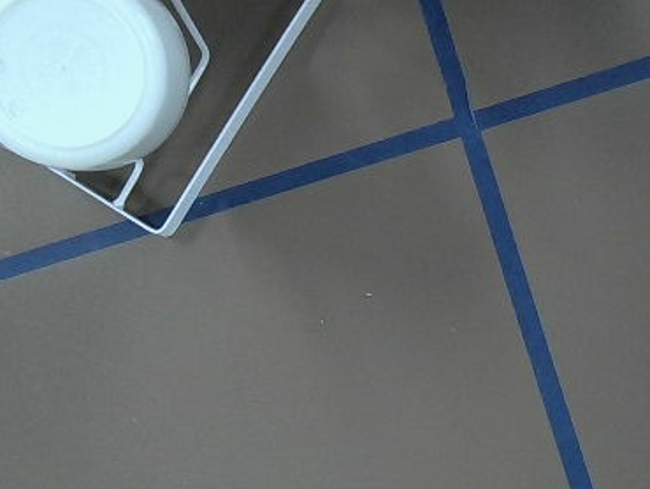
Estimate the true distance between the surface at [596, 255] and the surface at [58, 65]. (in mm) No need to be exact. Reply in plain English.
The distance separating the surface at [596, 255] and the surface at [58, 65] is roughly 246 mm.

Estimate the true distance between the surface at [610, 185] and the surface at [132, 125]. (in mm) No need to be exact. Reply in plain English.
The distance separating the surface at [610, 185] and the surface at [132, 125] is roughly 227 mm.

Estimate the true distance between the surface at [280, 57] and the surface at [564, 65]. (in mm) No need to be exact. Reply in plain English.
The distance separating the surface at [280, 57] and the surface at [564, 65] is roughly 134 mm.

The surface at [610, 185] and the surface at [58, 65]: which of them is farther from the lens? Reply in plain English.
Of the surface at [610, 185] and the surface at [58, 65], the camera is farther from the surface at [610, 185].

